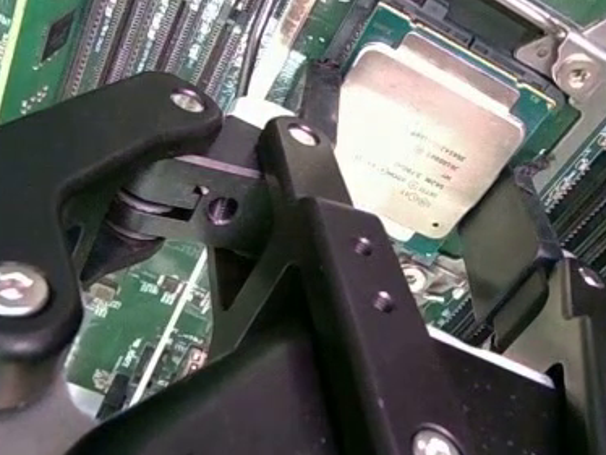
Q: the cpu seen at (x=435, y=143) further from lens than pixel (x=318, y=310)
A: yes
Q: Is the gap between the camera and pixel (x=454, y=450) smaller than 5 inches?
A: yes
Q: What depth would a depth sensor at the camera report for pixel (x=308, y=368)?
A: Roughly 2.8 inches from the viewpoint.
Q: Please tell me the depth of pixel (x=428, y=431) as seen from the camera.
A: Roughly 2.5 inches from the viewpoint.
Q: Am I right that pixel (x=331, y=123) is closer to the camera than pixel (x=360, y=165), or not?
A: yes
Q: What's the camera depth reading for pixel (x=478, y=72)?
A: Close to 5.3 inches.
